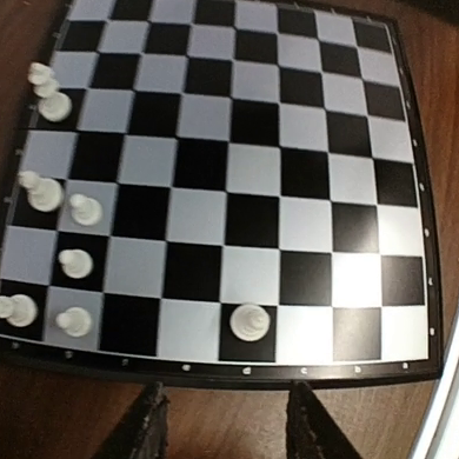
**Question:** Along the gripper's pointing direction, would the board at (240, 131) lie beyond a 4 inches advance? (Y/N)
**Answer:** Y

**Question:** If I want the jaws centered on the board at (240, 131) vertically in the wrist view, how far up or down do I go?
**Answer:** up by 0.9 inches

